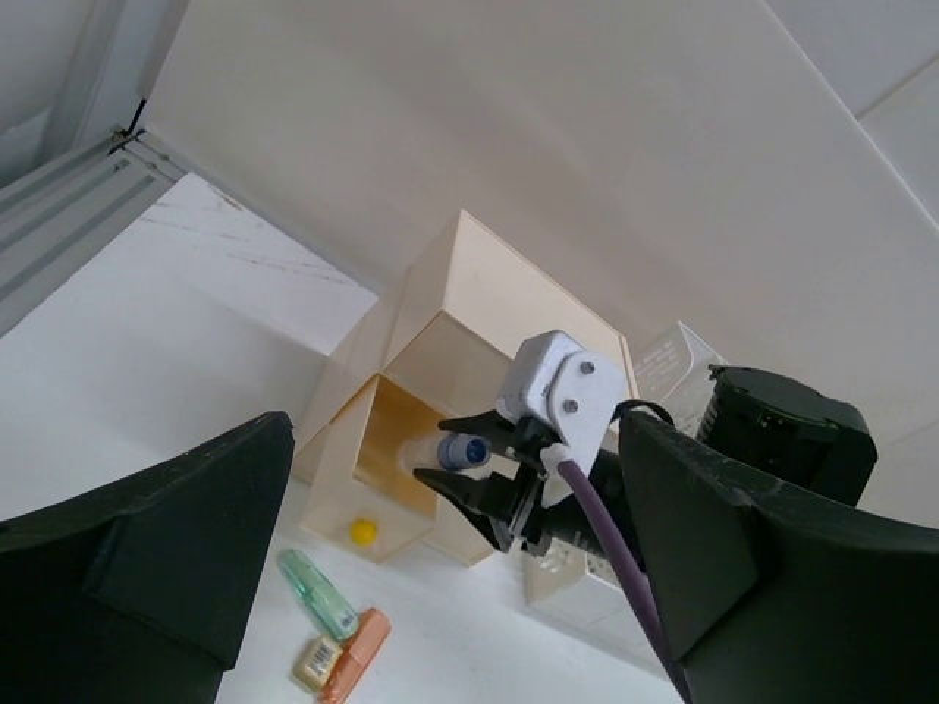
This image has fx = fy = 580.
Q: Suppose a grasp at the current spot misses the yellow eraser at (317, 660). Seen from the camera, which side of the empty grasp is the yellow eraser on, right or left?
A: Left.
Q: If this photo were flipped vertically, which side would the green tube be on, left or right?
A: Left.
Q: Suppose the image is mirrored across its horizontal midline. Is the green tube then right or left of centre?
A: Left.
